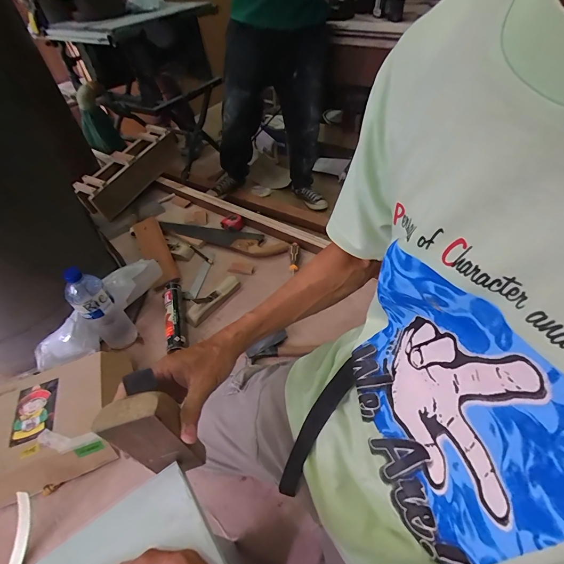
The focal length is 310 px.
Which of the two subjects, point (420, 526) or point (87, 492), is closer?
point (420, 526)

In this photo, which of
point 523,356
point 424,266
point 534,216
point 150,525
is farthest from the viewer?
point 150,525

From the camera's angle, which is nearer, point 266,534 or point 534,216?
point 534,216

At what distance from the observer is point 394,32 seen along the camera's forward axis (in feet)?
4.478

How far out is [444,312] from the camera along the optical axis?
0.222 metres

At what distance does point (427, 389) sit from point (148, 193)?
1318mm

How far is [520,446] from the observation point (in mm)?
175

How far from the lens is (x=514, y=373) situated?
17.2 cm

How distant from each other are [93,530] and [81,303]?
515mm

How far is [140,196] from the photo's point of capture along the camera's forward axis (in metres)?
1.272

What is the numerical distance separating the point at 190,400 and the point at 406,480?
0.726 ft

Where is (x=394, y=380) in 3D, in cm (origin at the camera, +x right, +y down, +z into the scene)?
(11.1, 9.7, 30.9)

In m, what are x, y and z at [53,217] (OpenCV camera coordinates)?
(-0.598, -0.170, 0.823)

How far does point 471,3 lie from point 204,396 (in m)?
0.381

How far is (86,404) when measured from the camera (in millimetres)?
683

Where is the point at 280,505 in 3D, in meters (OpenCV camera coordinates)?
(-0.003, 0.421, 0.592)

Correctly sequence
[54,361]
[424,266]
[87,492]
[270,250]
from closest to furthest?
[424,266], [87,492], [54,361], [270,250]

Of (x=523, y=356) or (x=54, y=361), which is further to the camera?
(x=54, y=361)

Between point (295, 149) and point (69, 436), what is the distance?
1.546 meters

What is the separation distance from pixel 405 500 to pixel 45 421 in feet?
2.308

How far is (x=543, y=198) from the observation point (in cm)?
13.6

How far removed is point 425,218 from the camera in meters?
0.207

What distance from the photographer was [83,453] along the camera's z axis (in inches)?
24.30
